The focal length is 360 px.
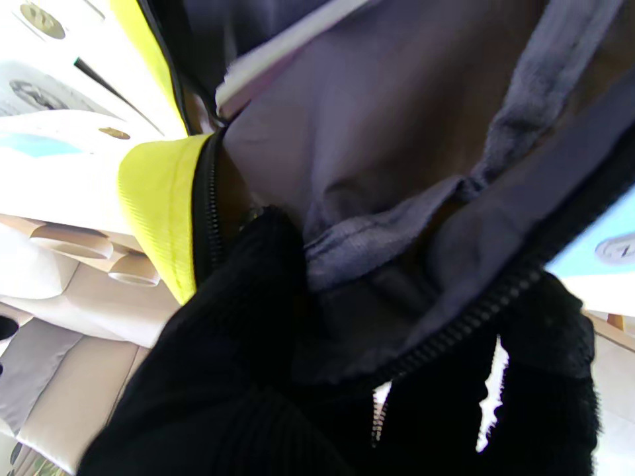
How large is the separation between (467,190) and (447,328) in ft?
0.117

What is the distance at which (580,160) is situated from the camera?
68 millimetres

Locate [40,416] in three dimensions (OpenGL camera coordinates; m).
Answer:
(-0.502, -0.324, -0.670)

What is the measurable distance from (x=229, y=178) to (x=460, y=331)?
3.54 inches

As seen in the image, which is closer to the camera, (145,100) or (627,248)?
(627,248)

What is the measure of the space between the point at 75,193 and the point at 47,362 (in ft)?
1.308

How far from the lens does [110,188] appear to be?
0.495m

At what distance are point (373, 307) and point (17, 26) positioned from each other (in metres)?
0.315

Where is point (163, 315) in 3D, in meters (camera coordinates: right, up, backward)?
(-0.294, -0.148, -0.705)

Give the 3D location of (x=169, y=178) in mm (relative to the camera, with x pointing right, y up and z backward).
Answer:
(-51, 20, -128)

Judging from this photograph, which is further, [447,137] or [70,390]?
[70,390]

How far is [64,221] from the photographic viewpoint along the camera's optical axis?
736mm

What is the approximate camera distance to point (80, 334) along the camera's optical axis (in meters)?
0.749

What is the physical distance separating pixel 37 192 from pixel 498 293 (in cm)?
73.7

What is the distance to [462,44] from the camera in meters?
0.101

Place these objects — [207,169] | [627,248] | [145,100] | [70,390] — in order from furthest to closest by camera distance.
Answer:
[70,390], [145,100], [627,248], [207,169]

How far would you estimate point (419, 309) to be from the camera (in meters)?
0.087

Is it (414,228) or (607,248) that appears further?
(607,248)

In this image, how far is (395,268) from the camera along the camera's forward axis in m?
0.093

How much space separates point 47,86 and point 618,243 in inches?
16.40

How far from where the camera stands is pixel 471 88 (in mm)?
103

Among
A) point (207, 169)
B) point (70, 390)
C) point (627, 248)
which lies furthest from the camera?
point (70, 390)

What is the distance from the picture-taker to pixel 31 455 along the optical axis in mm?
631
